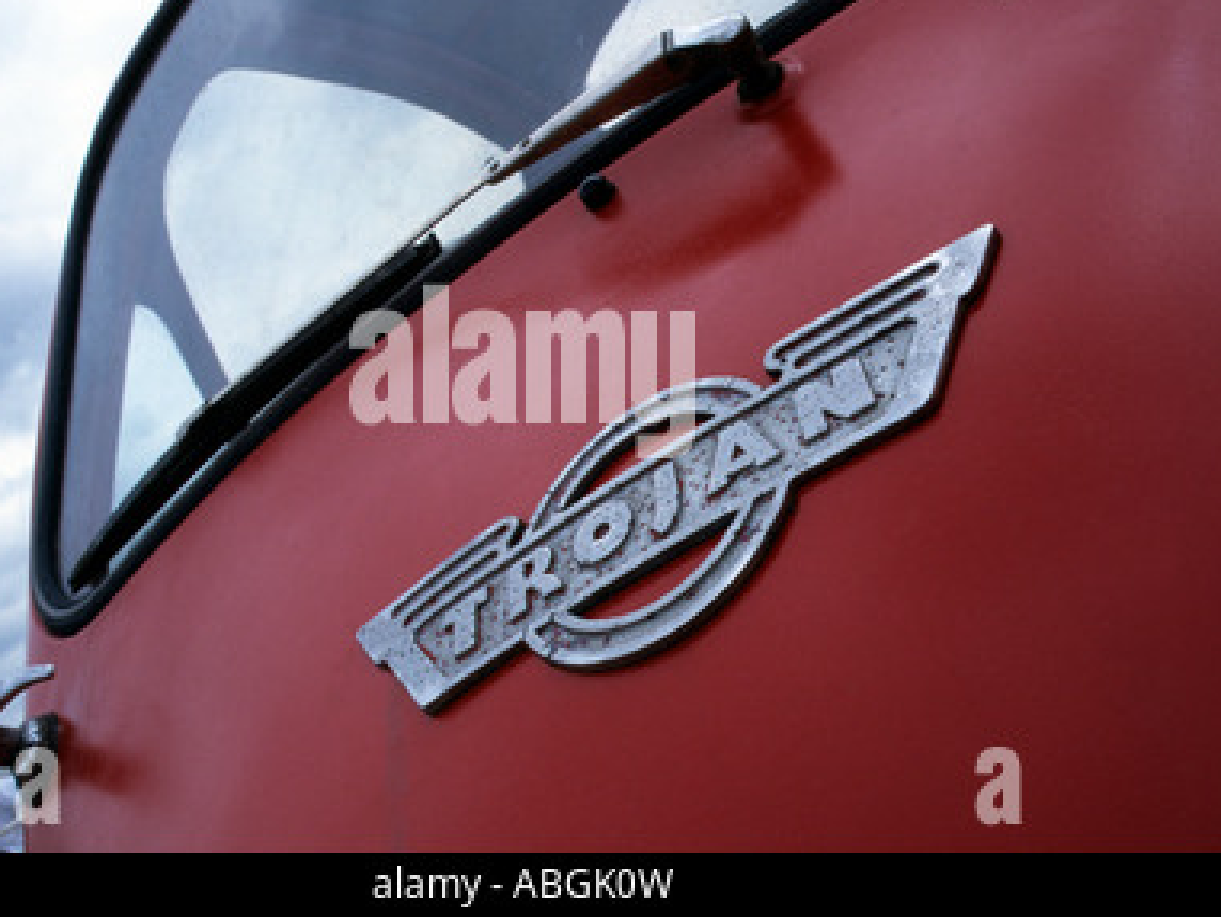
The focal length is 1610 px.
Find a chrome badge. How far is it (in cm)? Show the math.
Pixel: (681, 492)
Opposite edges: (405, 684), (995, 248)
Span in the image = sqrt((995 - 405)**2 + (684 - 248)**2) = 734 px
Real span ~ 19.0 cm
Depth = focal length * real span / span in the image = 1610 * 19.0 / 734 = 41.7 cm
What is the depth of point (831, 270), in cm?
42.9
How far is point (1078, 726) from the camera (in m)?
0.349
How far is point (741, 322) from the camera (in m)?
0.437
